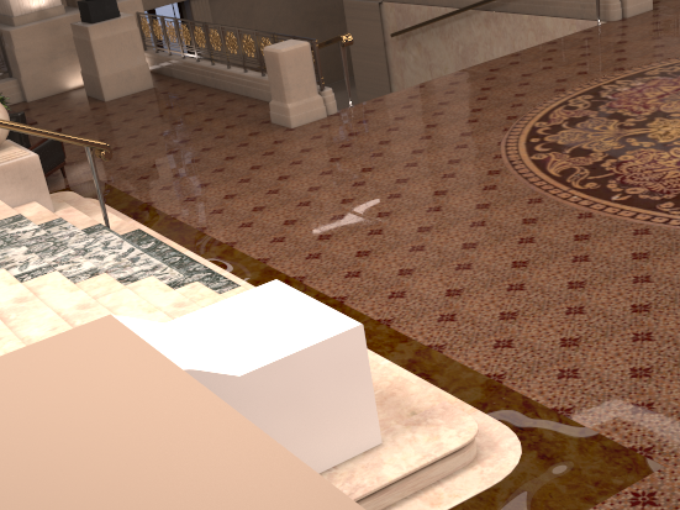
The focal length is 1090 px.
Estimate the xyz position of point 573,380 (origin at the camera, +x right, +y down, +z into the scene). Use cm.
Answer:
(126, 69, 590)

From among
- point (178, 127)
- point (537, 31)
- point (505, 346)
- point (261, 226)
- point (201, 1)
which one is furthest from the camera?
point (201, 1)

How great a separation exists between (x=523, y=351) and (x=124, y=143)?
7.02 metres

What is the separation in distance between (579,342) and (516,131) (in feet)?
14.1

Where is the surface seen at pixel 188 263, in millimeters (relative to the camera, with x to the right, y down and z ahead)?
(-1121, 67, 8016)

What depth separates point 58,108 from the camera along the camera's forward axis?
14.4m

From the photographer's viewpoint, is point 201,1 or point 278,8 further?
point 278,8

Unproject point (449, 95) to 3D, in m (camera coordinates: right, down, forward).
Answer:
(1.16, -1.68, 11.79)

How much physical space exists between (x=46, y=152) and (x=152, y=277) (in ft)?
14.2

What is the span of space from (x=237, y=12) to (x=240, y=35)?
11723 millimetres

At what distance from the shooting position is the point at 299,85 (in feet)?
37.9

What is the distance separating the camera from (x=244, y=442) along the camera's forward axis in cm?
395

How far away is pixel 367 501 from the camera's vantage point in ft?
16.4

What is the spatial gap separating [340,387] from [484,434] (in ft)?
2.97

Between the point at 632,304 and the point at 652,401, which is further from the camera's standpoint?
the point at 632,304

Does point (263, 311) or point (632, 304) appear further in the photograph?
point (632, 304)

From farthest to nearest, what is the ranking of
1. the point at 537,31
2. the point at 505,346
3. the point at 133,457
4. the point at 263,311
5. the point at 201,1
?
the point at 201,1, the point at 537,31, the point at 505,346, the point at 263,311, the point at 133,457

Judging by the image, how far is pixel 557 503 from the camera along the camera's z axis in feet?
16.1

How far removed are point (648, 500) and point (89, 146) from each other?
211 inches

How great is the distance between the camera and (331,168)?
397 inches

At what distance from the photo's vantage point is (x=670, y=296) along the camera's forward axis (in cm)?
665

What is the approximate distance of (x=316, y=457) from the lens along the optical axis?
513 centimetres

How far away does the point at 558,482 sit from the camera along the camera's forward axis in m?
5.06
